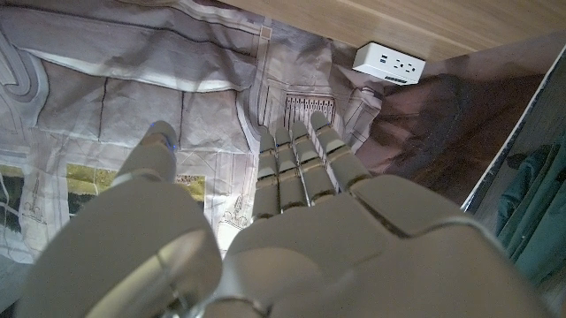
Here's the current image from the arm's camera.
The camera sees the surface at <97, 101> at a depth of 48.8 cm.
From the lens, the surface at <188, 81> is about 51.5 cm away.
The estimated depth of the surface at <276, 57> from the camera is 52.2 cm.
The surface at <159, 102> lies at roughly 50.3 cm from the camera.
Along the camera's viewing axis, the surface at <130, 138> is 48.8 cm out.
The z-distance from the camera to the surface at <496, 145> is 48.7 cm.
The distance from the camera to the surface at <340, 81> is 52.7 cm.
